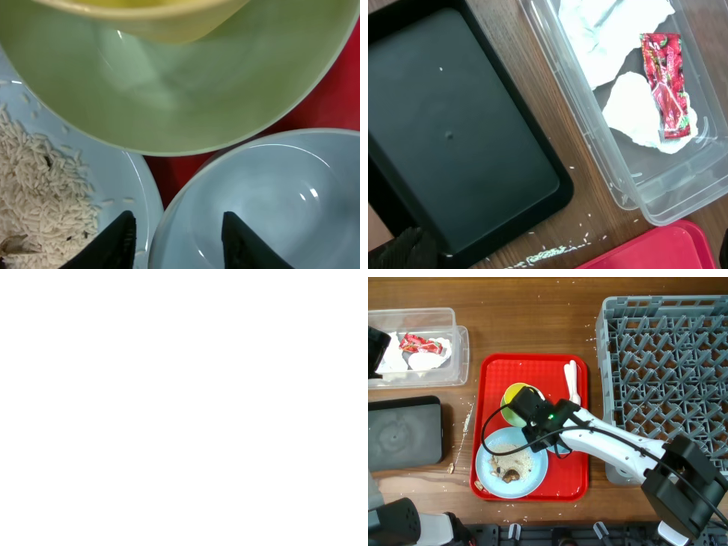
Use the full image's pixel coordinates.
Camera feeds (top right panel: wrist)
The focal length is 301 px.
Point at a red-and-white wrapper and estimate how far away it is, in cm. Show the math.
Position in the image: (665, 81)
Edges: (659, 32), (673, 138)
Size in the image = √((673 - 659)² + (138 - 32)²) = 107 px
Physical size ≈ 13.6 cm
Depth = focal length · physical size / size in the image = 301 · 13.6 / 107 = 38.3 cm
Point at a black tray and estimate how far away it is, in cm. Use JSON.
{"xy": [430, 118], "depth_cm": 33.8}
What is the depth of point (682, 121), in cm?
37.2
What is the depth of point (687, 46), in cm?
39.8
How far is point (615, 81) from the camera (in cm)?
37.0
